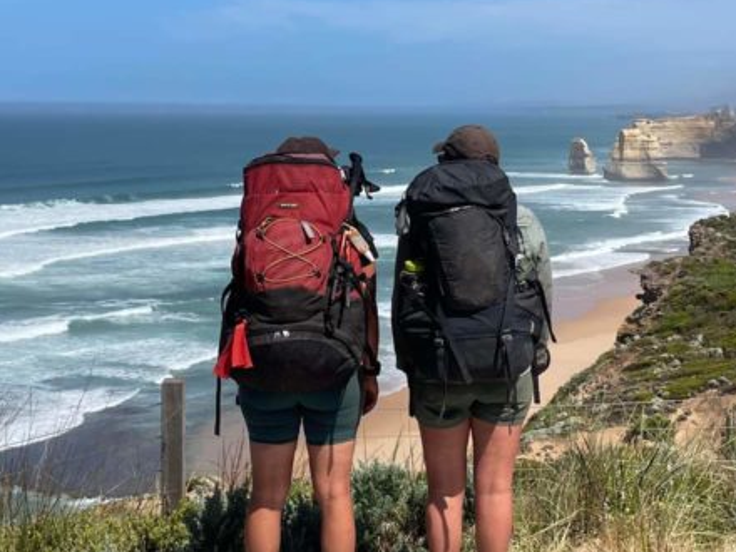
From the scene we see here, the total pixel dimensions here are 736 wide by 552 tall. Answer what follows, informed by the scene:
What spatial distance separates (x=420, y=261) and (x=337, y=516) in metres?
0.77

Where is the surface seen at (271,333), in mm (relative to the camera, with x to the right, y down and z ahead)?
(-242, 144, 3122)

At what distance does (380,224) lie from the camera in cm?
4479

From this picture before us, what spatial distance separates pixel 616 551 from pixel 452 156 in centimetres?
191

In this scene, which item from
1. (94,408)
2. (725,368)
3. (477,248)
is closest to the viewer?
(477,248)

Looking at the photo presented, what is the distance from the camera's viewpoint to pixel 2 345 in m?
25.3

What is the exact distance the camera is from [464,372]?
3.07m

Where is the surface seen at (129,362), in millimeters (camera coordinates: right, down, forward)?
(-4464, 1595, 23305)

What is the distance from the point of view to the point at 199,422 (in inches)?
736

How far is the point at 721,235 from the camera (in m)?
27.0

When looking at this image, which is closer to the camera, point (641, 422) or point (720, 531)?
point (720, 531)

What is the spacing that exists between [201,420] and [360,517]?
48.2 feet

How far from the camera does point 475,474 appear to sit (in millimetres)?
3369

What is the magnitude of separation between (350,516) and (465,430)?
41 centimetres

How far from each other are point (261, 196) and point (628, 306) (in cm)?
2704

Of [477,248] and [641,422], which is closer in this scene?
[477,248]

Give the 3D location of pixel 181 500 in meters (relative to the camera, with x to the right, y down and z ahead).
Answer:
(-0.80, 0.96, 5.36)

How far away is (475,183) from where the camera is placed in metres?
3.10

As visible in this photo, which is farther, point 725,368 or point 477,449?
point 725,368

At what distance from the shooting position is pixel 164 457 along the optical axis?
5642 millimetres

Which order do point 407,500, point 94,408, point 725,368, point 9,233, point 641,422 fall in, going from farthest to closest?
point 9,233 > point 94,408 > point 725,368 > point 641,422 > point 407,500

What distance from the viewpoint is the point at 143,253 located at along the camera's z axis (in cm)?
3950

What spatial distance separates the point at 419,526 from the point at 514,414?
140cm
